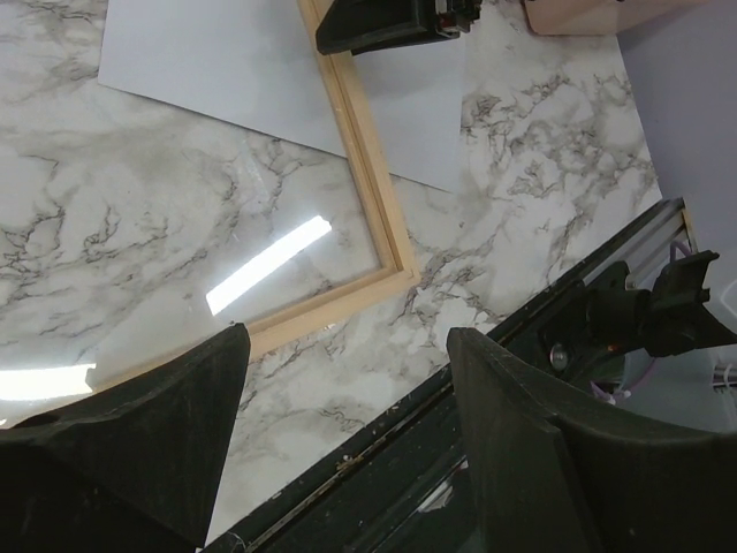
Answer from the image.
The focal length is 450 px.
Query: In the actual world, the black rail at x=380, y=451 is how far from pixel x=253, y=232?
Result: ~20.1 centimeters
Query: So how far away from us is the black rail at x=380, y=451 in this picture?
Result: ~36.6 centimeters
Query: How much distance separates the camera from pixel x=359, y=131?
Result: ~34.7 centimeters
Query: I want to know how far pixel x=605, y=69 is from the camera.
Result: ~60.3 centimeters
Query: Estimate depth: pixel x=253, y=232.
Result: ~31.7 centimeters
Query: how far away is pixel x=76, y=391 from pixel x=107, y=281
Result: ~6.4 centimeters
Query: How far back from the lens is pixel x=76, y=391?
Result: ~25.3 centimeters
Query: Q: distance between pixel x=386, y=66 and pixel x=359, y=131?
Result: ~8.9 centimeters
